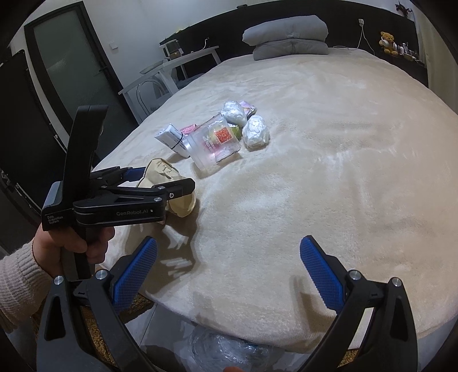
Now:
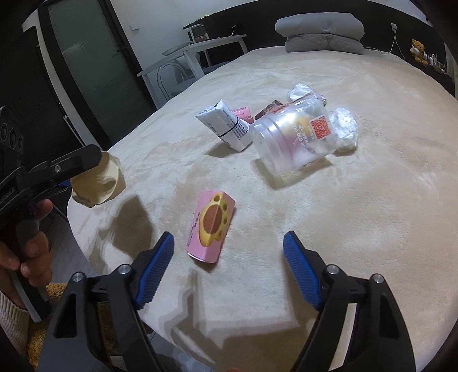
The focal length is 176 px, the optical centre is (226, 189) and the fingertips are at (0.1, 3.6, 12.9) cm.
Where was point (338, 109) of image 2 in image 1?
[251, 117]
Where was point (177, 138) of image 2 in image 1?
[147, 151]
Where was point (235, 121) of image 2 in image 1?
[179, 137]
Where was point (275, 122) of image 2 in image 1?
[193, 137]
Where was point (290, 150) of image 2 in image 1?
[203, 153]
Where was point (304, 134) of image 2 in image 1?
[210, 141]
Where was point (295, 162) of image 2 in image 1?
[208, 160]
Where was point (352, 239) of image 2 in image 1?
[241, 203]
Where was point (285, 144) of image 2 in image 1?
[199, 150]
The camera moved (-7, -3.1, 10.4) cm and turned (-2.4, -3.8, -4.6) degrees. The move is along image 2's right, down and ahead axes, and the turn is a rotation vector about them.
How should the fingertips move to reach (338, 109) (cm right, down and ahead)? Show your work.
Match in image 1: (251, 117)
Lens distortion: too large to triangulate
Depth by eye ≈ 17.3 cm
Right of the camera ≈ 14.2 cm
Down from the camera ≈ -10.2 cm
From the fingertips = (right, down, depth) - fingertips = (14.2, -10.2, 17.3) - (0.1, 3.6, 12.9) = (14.1, -13.8, 4.4) cm
Between the fingers? no
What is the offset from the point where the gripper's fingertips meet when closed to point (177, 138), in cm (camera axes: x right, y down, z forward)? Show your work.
Match in image 1: (147, 151)
Lens distortion: too large to triangulate
Depth by eye ≈ 31.6 cm
Right of the camera ≈ -9.4 cm
Down from the camera ≈ -9.8 cm
From the fingertips = (right, down, depth) - fingertips = (-9.4, -9.8, 31.6) - (0.1, 3.6, 12.9) = (-9.5, -13.4, 18.7) cm
Between the fingers? no
